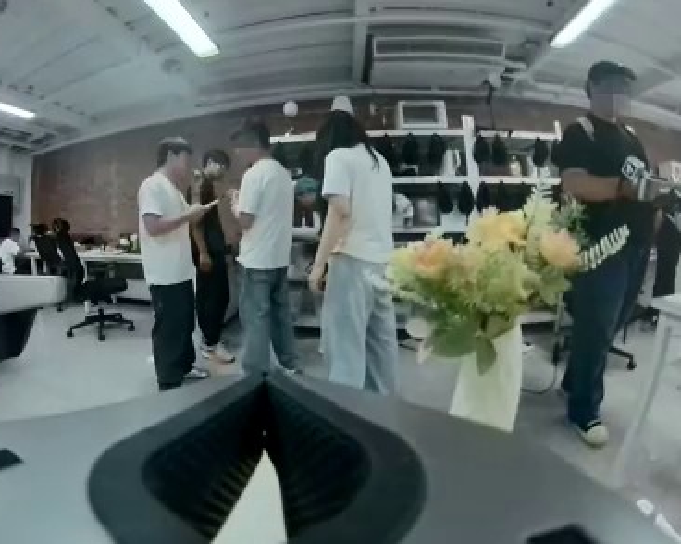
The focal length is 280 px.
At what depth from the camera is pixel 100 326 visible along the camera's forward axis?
7.154ft

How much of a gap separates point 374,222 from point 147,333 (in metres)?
2.581

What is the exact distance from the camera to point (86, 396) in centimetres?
130.9

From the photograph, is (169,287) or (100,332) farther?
(100,332)

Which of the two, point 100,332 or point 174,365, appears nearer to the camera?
point 174,365

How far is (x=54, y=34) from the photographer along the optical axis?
1.115 meters

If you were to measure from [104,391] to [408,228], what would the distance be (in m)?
2.706

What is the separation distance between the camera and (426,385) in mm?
2016

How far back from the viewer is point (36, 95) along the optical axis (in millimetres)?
1803

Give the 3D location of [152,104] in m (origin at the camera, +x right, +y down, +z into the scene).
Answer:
(-2.571, -2.363, 2.881)

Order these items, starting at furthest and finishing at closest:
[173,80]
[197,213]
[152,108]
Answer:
[152,108], [173,80], [197,213]

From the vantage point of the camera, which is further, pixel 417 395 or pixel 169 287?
pixel 417 395

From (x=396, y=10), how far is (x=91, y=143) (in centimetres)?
465.0

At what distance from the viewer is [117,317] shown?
2.470 meters

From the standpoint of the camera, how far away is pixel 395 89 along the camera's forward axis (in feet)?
9.464

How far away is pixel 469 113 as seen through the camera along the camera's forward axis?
2969mm

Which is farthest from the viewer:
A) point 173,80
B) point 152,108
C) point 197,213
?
point 152,108

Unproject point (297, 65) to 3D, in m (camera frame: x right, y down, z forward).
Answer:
(-0.407, -2.418, 2.721)

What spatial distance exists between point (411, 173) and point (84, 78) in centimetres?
396.6

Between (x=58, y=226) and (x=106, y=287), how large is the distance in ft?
2.726

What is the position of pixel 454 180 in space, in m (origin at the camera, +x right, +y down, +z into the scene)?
(1.061, -0.801, 2.460)

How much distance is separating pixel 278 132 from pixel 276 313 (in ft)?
7.550

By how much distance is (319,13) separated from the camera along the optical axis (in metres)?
1.899
